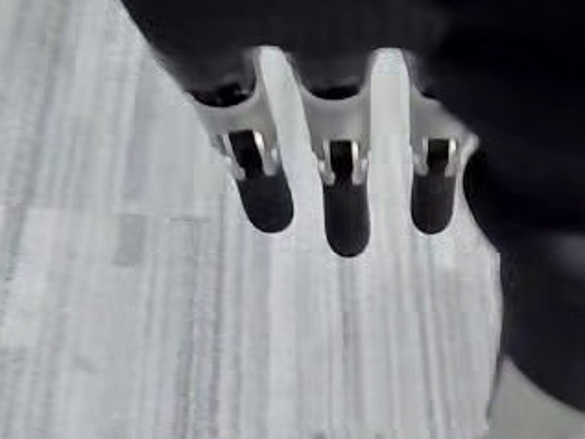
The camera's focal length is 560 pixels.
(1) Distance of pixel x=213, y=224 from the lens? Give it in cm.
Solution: Approx. 74.5 cm
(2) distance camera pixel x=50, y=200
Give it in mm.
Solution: Approx. 753 mm
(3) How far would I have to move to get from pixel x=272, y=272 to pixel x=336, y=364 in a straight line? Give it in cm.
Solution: Approx. 14.4 cm
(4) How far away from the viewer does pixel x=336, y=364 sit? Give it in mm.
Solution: Approx. 649 mm
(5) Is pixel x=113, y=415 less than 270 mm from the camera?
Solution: No
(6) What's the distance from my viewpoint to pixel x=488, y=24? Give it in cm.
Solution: Approx. 5.3 cm
